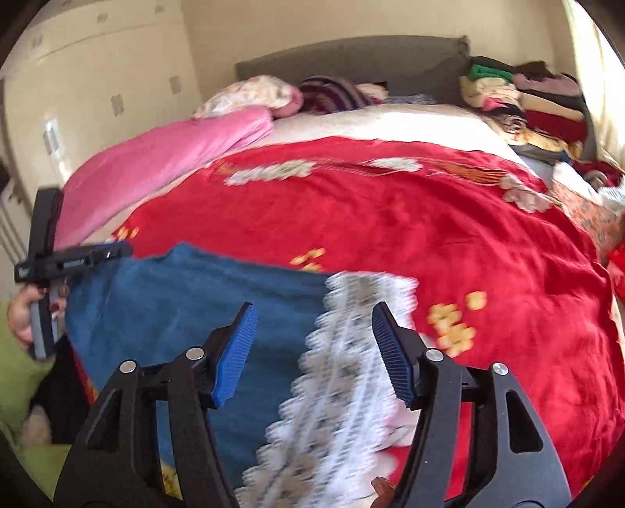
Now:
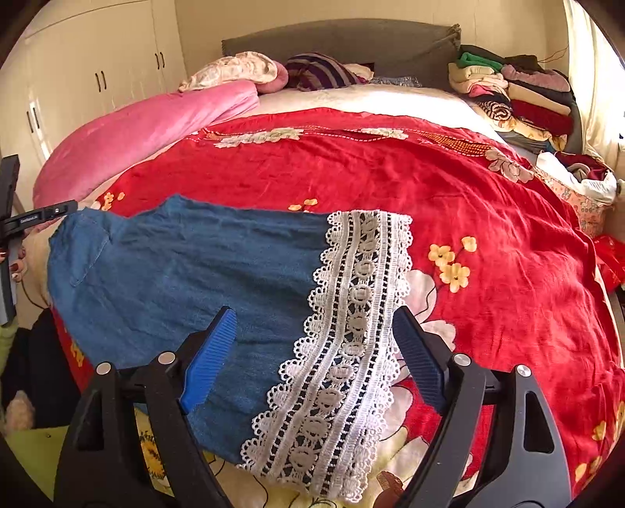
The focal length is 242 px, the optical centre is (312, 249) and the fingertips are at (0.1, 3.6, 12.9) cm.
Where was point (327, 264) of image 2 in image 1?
[321, 328]
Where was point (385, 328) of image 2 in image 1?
[376, 393]
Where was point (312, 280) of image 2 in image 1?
[305, 343]
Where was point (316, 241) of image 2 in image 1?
[313, 304]
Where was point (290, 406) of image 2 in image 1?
[278, 464]
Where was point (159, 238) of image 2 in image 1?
[166, 289]
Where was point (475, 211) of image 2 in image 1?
[485, 260]
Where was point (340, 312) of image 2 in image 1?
[329, 375]
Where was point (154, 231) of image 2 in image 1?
[162, 281]
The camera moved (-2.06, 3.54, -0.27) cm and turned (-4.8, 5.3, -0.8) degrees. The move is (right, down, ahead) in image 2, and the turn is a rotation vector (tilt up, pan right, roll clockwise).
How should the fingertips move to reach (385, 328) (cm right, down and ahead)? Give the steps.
Match in image 1: (376, 393)
Lens distortion: too large to triangulate
Estimated depth ≈ 14.0 cm
Right of the camera ≈ 4.6 cm
Down from the camera ≈ 4.9 cm
From the fingertips = (right, down, depth) − fingertips = (4.6, 4.9, 14.0) − (0.1, 3.6, 12.9) = (4.5, 1.3, 1.1) cm
Between the fingers? maybe
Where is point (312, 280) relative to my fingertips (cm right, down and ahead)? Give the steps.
Match in image 1: (305, 343)
Lens distortion: too large to triangulate
Estimated depth ≈ 17.0 cm
Right of the camera = (x − centre x) × depth ÷ focal length = (312 − 312) × 17.0 ÷ 242 = 0.0 cm
Down from the camera = (y − centre y) × depth ÷ focal length = (280 − 249) × 17.0 ÷ 242 = 2.2 cm
From the fingertips = (right, down, depth) − fingertips = (0.0, 2.2, 17.0) − (0.1, 3.6, 12.9) = (-0.1, -1.4, 4.1) cm
Between the fingers? no
